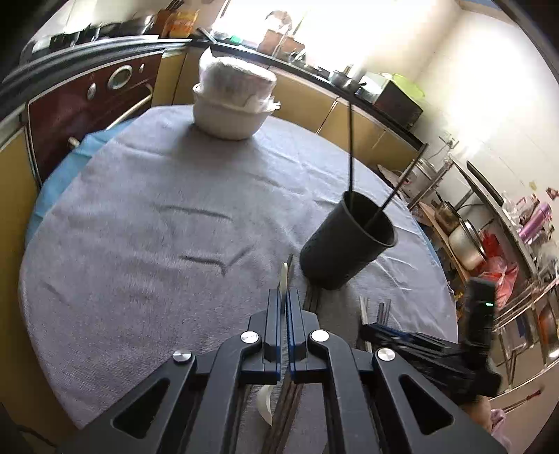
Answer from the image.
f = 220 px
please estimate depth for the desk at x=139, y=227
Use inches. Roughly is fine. 8 in
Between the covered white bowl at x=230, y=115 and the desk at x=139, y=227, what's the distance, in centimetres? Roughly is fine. 26 cm
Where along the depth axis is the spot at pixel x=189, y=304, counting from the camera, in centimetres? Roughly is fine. 18 cm
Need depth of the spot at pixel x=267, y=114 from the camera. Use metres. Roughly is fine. 0.38 m
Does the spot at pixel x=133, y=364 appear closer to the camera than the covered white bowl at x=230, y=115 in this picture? Yep
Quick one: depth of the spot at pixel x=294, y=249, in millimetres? 285 mm
